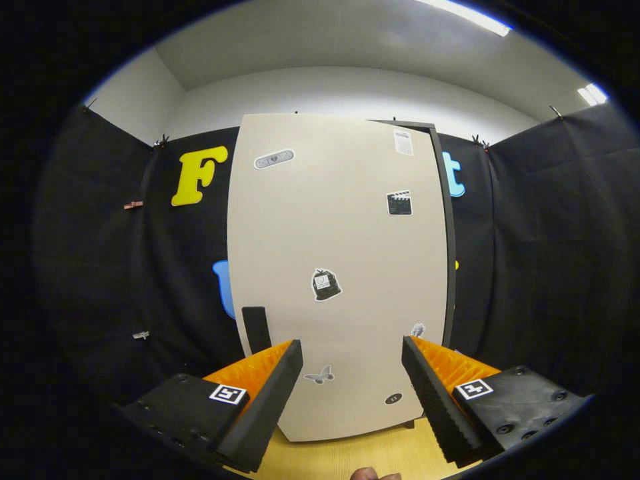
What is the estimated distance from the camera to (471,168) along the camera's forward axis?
92.5 centimetres

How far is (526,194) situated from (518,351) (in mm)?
921

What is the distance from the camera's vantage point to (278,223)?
28.9 centimetres

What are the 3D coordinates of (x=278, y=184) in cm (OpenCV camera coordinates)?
(-5.9, -8.8, 29.2)

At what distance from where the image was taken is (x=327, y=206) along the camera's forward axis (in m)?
0.30

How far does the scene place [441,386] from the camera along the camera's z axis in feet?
0.22

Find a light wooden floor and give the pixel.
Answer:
(351, 457)

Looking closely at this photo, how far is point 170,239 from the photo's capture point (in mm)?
852

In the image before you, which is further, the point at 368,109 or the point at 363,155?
the point at 368,109

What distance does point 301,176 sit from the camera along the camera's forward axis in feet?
0.98

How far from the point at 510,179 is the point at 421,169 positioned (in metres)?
0.95

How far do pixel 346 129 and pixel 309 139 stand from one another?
2.70 inches

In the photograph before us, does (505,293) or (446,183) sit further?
(505,293)

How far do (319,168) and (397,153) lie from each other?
0.15 meters

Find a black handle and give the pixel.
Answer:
(256, 328)

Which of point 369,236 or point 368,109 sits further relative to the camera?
point 368,109

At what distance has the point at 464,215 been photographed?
2.945ft

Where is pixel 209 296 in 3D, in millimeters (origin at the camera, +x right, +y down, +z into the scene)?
(-489, 268, 833)

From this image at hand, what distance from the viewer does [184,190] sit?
2.891 feet
